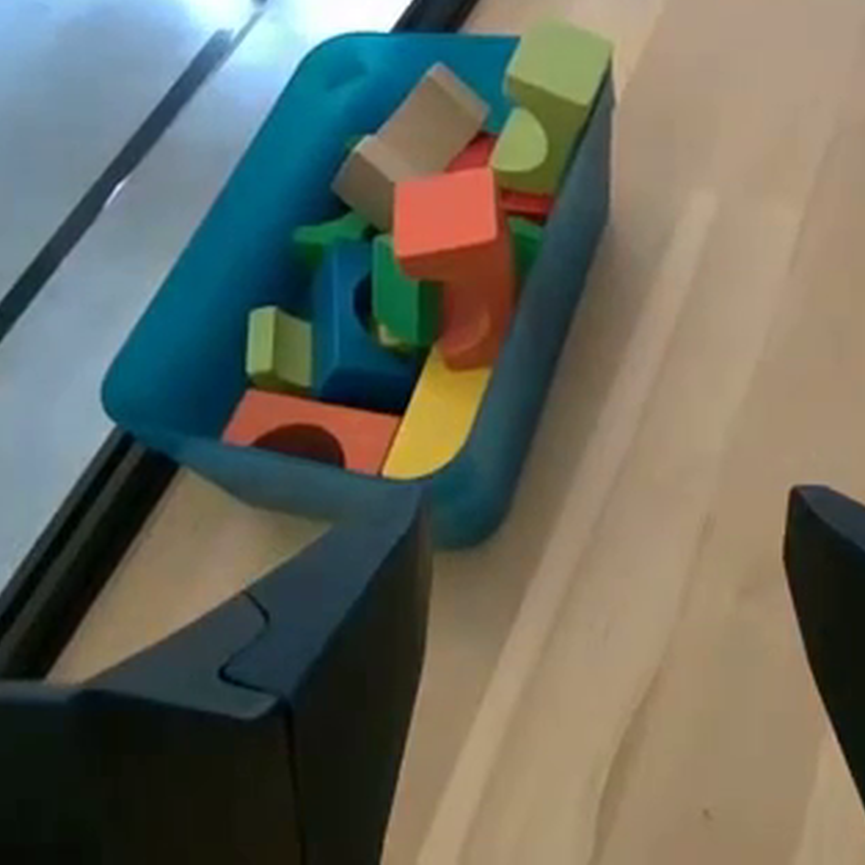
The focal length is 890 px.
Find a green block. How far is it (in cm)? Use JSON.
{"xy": [282, 340], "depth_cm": 32.3}
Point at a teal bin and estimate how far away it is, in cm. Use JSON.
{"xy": [172, 392], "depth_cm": 29.9}
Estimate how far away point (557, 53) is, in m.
0.290
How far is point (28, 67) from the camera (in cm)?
219.3
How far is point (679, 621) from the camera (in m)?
0.270
